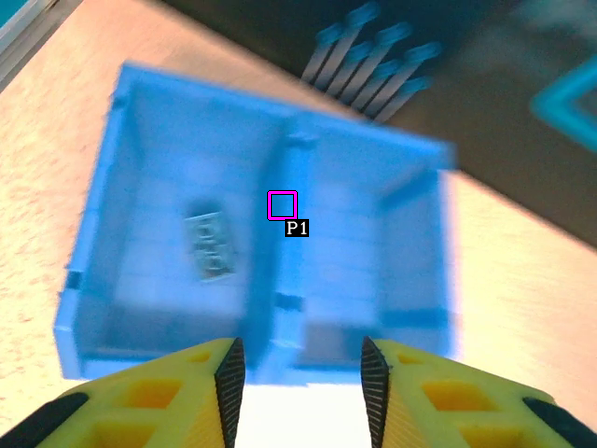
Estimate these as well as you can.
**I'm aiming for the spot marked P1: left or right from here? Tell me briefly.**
Easy: left.

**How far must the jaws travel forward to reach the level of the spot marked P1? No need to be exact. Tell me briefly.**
The spot marked P1: 21 centimeters.

